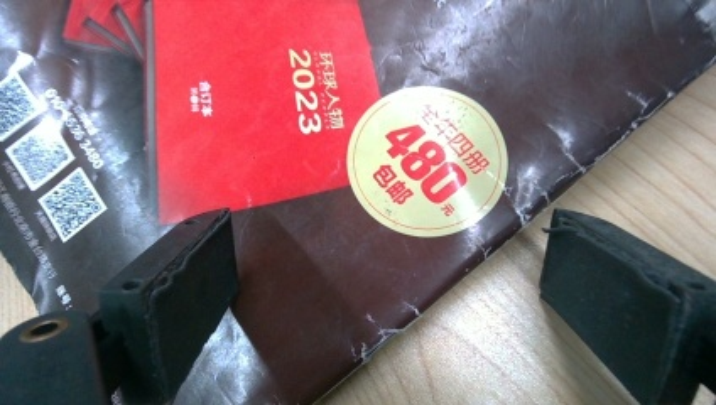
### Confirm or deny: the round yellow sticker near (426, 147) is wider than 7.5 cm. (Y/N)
N

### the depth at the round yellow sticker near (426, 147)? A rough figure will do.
About 0.09 m

